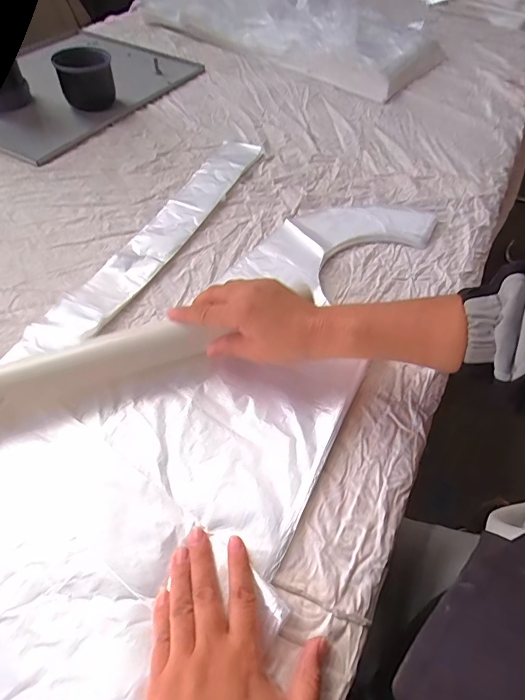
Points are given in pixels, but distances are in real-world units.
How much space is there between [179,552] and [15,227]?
45.0 centimetres

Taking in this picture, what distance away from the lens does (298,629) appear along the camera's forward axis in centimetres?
29.2

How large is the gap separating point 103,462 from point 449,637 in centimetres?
27.8

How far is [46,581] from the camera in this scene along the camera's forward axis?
293 millimetres

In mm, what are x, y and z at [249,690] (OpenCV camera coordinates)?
(-8, 195, 246)

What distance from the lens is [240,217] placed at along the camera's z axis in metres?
0.57

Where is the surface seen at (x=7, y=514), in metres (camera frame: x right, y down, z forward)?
(-0.190, 0.122, 0.319)

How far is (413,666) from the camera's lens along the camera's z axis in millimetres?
161

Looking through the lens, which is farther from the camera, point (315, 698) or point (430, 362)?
point (430, 362)

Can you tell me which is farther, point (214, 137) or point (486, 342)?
point (214, 137)

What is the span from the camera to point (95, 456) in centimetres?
35.1

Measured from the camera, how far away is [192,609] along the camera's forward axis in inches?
10.92

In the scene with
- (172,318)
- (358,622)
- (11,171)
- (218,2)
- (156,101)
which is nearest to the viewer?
(358,622)

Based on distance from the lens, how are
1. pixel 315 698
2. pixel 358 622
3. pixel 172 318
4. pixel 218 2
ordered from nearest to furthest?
1. pixel 315 698
2. pixel 358 622
3. pixel 172 318
4. pixel 218 2

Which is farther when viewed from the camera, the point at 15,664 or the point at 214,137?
the point at 214,137

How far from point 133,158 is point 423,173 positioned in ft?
1.43

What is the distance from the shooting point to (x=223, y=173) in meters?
0.61

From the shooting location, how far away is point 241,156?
639 millimetres

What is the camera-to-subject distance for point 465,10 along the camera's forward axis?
126.6 centimetres

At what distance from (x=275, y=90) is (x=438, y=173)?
0.36 metres

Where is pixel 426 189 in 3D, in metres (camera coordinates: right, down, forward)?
(0.236, -0.230, 0.617)

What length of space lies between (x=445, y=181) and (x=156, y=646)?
2.165 feet

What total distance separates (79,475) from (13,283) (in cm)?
25.2
